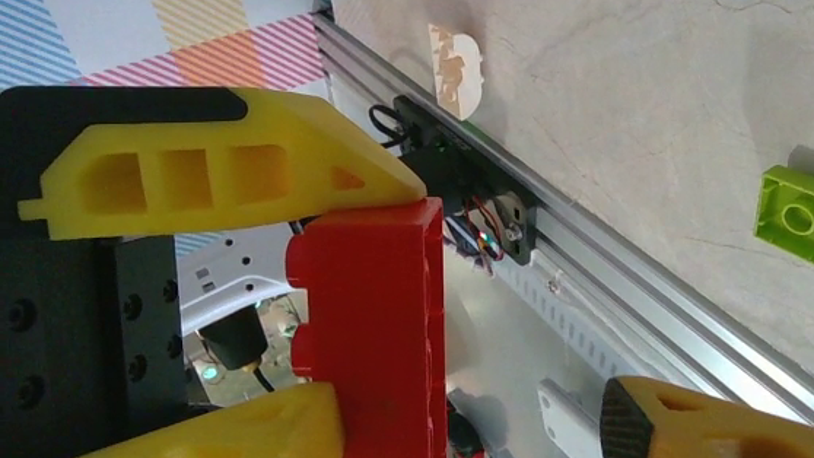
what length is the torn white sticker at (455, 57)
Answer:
6.0 cm
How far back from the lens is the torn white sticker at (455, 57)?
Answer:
38.4 cm
